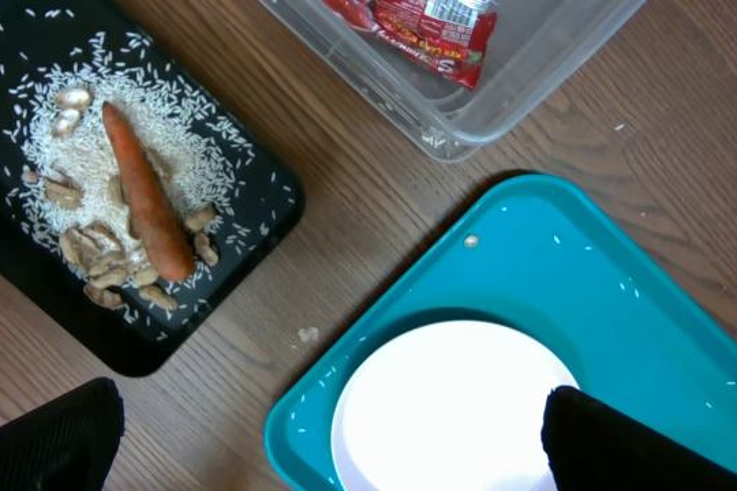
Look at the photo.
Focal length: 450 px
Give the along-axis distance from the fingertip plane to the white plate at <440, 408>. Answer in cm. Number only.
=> 18
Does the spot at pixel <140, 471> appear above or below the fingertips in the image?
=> below
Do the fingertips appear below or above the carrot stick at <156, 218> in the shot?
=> below
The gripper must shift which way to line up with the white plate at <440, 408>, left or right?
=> right
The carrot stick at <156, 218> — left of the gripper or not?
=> yes
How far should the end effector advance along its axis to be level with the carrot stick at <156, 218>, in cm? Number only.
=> 21
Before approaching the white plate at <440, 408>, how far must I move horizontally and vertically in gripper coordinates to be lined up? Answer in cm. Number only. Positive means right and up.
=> [8, -18]
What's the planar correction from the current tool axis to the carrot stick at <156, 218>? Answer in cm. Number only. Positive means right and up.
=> [-12, -4]
